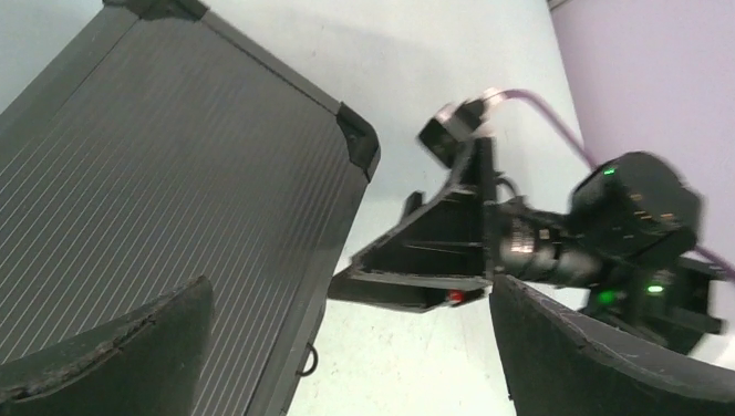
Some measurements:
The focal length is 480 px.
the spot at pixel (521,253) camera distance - 33.4 centimetres.
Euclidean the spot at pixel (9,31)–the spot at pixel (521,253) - 39.7 centimetres.
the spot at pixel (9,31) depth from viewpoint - 33.6 centimetres.
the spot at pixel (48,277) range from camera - 23.4 centimetres.
